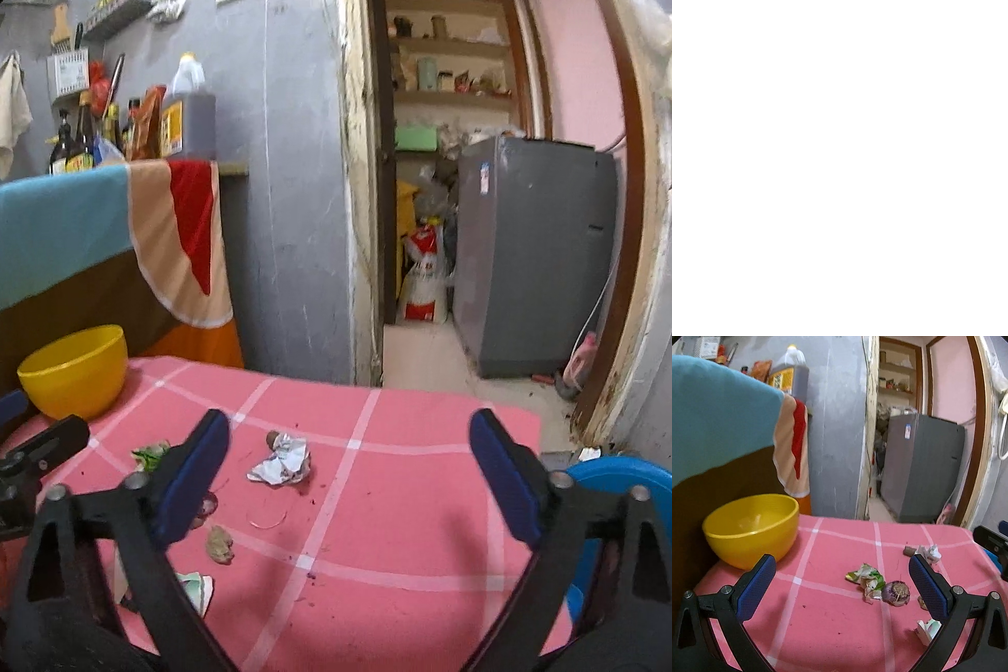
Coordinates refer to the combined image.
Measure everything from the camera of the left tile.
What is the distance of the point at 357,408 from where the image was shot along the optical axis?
26.9cm

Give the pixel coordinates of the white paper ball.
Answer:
(281, 460)

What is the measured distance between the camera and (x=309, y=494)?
0.630ft

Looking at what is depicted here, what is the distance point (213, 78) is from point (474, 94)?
152.3 centimetres

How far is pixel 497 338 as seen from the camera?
976 mm

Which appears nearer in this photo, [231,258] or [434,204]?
[231,258]

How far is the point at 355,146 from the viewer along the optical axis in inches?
20.39

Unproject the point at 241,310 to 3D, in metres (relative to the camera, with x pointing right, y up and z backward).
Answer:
(-0.219, 0.058, -0.714)

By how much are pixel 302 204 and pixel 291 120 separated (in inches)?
6.96

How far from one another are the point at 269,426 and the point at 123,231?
0.987 ft

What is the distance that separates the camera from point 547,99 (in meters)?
1.008

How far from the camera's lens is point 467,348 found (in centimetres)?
120.4

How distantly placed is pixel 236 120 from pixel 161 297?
1.323 feet

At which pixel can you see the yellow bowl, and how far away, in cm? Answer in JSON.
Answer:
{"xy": [73, 371], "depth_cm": 20.3}

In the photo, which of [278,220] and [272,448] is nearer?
[272,448]

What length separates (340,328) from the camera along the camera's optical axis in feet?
2.255

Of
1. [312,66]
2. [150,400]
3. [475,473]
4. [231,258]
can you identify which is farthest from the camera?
[231,258]

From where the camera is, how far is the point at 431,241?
1.390m

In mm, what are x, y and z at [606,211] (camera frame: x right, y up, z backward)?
(889, 406, -693)
